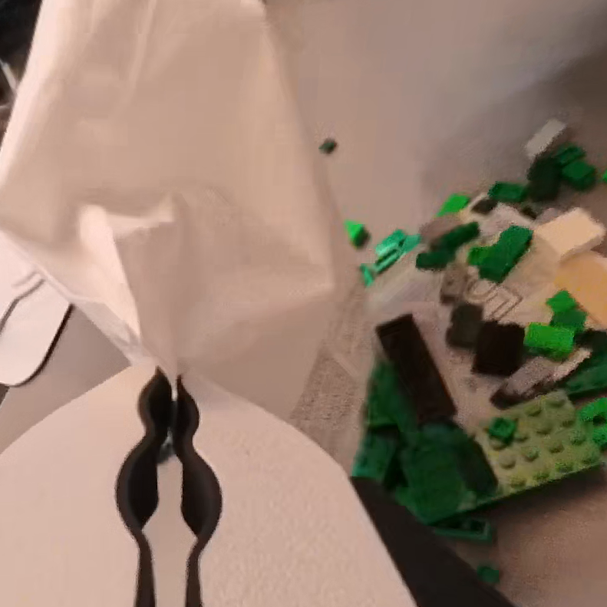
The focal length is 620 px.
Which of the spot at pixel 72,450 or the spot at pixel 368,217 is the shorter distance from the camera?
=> spot at pixel 72,450
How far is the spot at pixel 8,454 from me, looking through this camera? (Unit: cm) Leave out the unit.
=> 8.8
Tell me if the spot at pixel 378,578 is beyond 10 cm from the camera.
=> no
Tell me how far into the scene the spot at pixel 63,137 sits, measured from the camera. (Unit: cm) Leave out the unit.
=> 13.5
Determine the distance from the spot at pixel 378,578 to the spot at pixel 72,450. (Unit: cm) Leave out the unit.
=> 5.0
